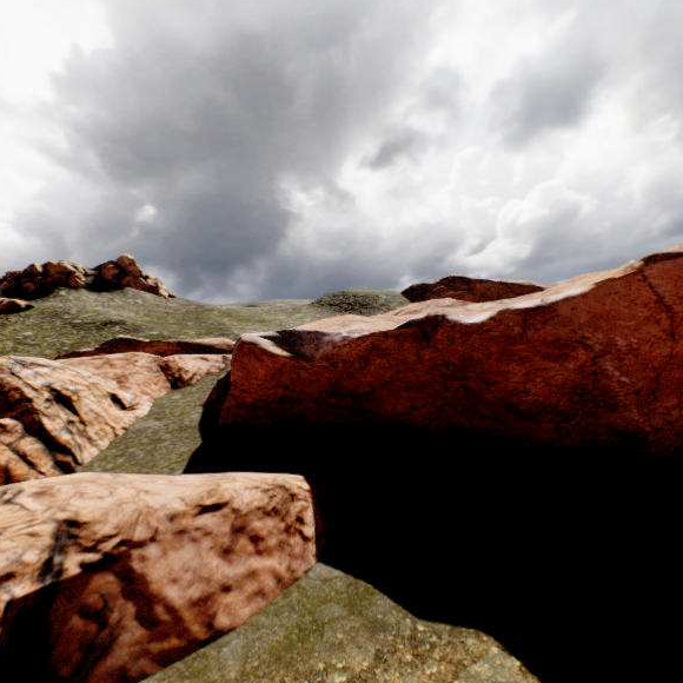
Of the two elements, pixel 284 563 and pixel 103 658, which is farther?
pixel 284 563

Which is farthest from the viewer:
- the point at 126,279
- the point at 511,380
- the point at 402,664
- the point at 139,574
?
the point at 126,279

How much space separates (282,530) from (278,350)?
1011cm

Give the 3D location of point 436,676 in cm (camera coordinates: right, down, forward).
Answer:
(221, 781, 848)

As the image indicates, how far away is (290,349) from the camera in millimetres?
20940

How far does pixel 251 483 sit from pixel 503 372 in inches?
440

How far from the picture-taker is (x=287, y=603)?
10742 mm

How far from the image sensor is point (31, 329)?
48.6 metres

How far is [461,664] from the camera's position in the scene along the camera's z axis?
868 centimetres

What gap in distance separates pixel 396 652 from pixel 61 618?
27.1 feet

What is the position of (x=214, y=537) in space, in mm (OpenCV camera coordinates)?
(-3890, 6047, 11550)

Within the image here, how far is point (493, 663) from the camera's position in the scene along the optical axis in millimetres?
8643

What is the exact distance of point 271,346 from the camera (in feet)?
68.6

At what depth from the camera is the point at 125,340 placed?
122 feet

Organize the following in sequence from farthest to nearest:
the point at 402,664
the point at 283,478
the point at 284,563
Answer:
the point at 283,478, the point at 284,563, the point at 402,664

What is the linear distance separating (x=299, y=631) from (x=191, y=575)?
3.42 meters

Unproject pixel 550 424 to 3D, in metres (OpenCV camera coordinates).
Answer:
(9.37, 3.74, 16.50)

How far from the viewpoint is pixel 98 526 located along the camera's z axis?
10.8 m

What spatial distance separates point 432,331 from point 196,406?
1789 cm

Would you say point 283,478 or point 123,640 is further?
point 283,478

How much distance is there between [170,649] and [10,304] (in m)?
61.2

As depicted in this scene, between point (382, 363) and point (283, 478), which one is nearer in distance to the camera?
point (283, 478)

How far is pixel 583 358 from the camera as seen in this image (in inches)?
575
